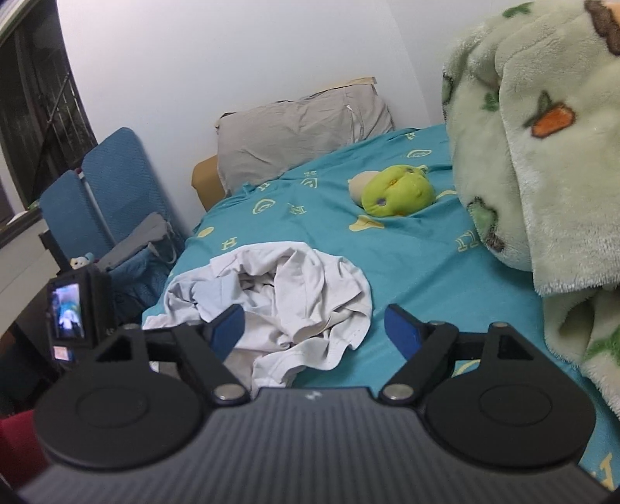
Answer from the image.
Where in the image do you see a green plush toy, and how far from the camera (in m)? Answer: (398, 194), 0.486 m
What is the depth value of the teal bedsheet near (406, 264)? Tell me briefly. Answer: It's roughly 0.388 m from the lens.
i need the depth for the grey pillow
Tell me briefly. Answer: Depth: 1.006 m.
